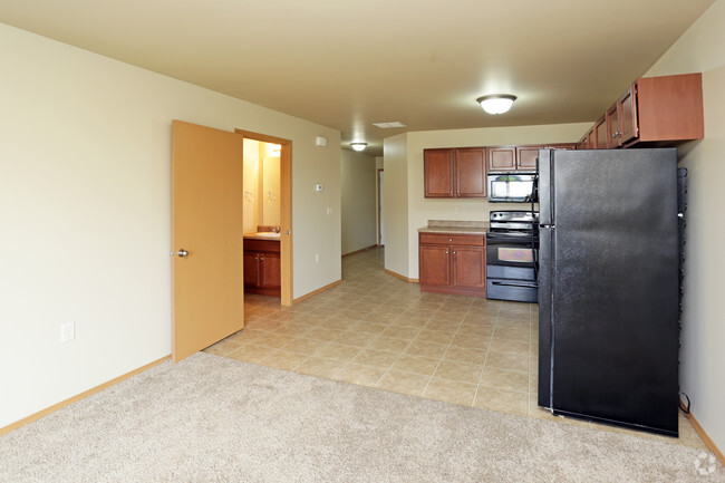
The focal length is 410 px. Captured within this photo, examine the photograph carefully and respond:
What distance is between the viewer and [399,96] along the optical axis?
4137mm

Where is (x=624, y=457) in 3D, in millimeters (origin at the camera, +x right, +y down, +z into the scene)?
(1346, 1113, 2129)

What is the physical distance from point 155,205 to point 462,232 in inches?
150

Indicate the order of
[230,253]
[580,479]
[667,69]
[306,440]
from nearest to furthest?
1. [580,479]
2. [306,440]
3. [667,69]
4. [230,253]

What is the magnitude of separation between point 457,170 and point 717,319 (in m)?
4.10

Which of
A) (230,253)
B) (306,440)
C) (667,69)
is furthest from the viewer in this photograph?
(230,253)

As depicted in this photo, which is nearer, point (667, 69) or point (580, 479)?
point (580, 479)

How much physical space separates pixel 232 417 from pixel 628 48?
361cm

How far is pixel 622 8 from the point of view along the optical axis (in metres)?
2.26

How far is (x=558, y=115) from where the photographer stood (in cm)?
518

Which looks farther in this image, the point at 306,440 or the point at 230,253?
the point at 230,253

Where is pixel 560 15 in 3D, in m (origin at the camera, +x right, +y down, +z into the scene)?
(1.12, -1.28, 2.34)

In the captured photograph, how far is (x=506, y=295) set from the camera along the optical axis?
5344mm

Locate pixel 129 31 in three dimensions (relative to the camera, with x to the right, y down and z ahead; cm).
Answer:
(-141, -127, 251)

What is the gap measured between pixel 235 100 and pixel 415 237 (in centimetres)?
340

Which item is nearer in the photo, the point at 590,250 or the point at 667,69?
the point at 590,250

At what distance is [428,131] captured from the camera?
624 centimetres

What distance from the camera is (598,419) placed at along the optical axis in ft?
8.09

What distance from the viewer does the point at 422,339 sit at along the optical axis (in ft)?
13.0

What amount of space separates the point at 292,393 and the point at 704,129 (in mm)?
2940

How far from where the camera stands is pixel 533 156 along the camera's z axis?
560 cm

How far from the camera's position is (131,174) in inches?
123

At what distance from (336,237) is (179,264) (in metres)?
3.10
